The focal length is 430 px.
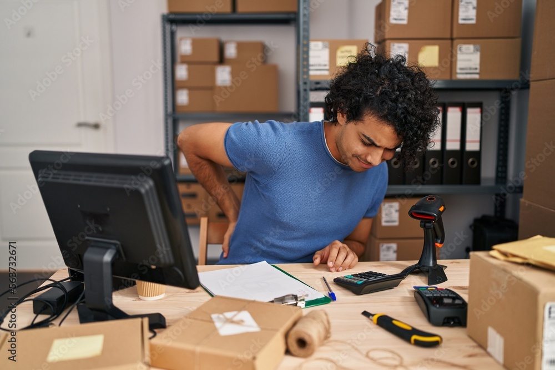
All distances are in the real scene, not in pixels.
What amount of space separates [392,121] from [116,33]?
259 centimetres

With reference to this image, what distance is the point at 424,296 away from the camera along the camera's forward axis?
0.90 m

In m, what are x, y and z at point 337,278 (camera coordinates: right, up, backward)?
(0.15, -0.23, -1.07)

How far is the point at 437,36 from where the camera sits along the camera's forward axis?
2.05 meters

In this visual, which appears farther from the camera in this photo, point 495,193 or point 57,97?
point 57,97

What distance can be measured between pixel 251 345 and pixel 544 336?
43 cm

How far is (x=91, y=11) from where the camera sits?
3.02 meters

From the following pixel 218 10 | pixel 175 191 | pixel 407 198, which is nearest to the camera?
pixel 175 191

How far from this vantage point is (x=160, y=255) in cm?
77

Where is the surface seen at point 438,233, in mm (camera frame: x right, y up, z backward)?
(422, -126, -1138)

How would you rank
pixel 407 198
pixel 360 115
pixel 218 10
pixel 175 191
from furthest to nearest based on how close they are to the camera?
pixel 218 10, pixel 407 198, pixel 360 115, pixel 175 191

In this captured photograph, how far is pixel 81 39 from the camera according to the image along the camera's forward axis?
9.98ft

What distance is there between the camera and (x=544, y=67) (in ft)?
4.75

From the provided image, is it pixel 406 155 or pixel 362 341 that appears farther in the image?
pixel 406 155

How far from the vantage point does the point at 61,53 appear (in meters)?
3.03

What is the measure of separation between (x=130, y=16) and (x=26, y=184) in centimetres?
141

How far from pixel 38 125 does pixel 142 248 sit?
2748 mm

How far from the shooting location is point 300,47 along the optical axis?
206 centimetres

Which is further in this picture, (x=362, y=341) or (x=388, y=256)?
(x=388, y=256)

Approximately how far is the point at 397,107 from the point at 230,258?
0.74 meters

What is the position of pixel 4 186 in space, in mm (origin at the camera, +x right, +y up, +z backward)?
(-1917, -8, -3055)

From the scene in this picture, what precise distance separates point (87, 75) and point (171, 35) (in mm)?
662

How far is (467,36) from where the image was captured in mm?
2047
